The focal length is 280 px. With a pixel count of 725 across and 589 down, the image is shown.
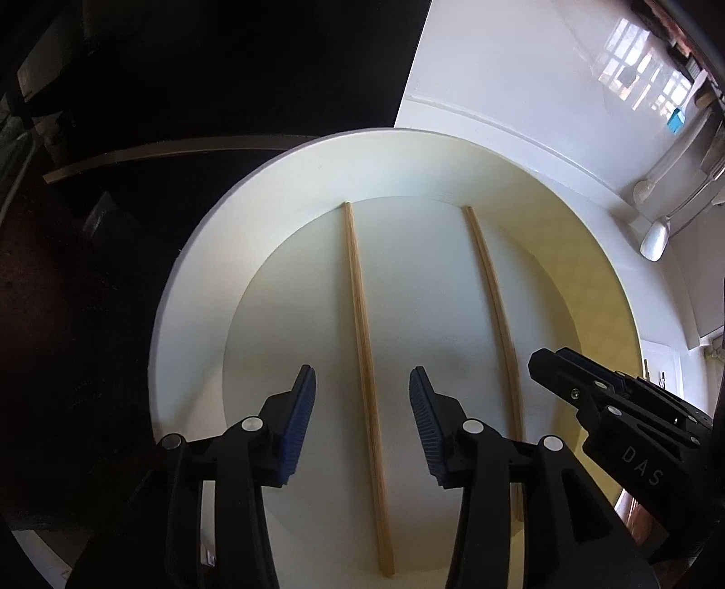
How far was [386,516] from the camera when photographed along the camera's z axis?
0.117 m

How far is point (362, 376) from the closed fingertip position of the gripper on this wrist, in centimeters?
1.7

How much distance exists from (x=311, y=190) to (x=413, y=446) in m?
0.161

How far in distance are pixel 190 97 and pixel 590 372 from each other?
1.228 ft

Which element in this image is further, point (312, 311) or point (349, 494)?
point (312, 311)

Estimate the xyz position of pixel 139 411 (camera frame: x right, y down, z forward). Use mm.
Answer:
(-102, 50, 89)

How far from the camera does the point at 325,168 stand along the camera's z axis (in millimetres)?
153

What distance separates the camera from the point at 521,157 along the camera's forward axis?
302 millimetres

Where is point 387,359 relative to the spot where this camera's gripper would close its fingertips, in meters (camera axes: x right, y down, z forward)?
(0.014, -0.003, 0.022)

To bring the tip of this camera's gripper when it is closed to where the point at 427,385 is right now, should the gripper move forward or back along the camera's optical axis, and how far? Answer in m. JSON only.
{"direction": "back", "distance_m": 0.030}

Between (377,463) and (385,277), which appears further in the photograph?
(385,277)

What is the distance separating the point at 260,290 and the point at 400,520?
155mm

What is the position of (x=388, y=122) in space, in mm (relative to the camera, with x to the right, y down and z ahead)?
(24, -172, 224)

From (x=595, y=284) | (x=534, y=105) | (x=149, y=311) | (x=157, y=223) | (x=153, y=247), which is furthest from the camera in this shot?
(x=534, y=105)

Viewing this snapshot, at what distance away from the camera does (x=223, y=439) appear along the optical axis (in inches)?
2.71

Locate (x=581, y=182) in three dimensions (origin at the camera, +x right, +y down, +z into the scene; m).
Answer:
(0.350, -0.192, 0.310)

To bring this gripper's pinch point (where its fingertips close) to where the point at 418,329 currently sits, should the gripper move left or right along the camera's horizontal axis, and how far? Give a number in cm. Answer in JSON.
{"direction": "right", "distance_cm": 3.3}

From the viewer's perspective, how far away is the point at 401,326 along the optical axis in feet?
0.533

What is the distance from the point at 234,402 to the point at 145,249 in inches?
4.28

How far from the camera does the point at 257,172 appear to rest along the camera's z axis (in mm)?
121

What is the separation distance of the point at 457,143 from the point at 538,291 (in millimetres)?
130

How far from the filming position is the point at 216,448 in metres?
0.070

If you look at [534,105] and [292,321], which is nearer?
[292,321]

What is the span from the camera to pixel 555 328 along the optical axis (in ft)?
0.599

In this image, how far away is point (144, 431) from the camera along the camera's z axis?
0.291ft

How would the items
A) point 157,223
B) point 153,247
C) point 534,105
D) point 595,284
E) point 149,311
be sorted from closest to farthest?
1. point 149,311
2. point 153,247
3. point 595,284
4. point 157,223
5. point 534,105

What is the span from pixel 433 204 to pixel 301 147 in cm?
11.4
